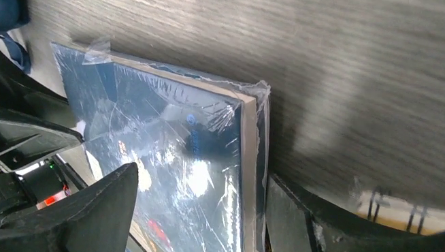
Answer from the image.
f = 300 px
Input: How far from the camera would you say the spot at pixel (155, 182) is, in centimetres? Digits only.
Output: 18.6
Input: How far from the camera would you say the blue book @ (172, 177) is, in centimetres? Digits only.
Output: 16.6
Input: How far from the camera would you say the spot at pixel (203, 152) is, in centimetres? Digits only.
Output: 13.4
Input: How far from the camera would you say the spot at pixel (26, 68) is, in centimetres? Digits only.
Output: 38.0
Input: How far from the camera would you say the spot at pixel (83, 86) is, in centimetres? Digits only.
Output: 22.2
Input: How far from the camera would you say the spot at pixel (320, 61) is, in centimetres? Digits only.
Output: 11.0
